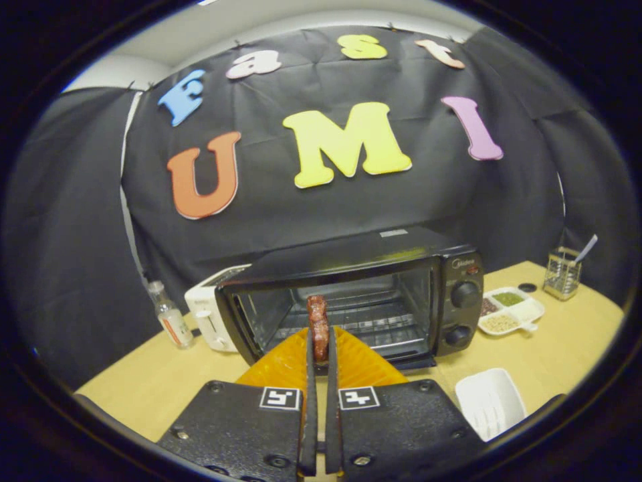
How far away does pixel (x=333, y=143) sit from the point where this was shot? Answer in a sentence.
The camera is separated from pixel (x=333, y=143) by 57 cm.
Let me know whether the reddish-brown sausage is farther from the camera than 20 cm. Yes or no? Write "can't see it" for anything that's not in the picture.
no
How much distance separates the camera from the white slot toaster? Answer in a sentence. Write "can't see it" for anything that's not in the picture.
From where the picture was taken, the white slot toaster is about 33 cm away.
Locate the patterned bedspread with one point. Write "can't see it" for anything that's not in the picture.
can't see it
Find a toaster oven. Give the pixel, then the depth in centimeters. Write "can't see it" for anything that's not in the picture.
(x=357, y=294), 44 cm
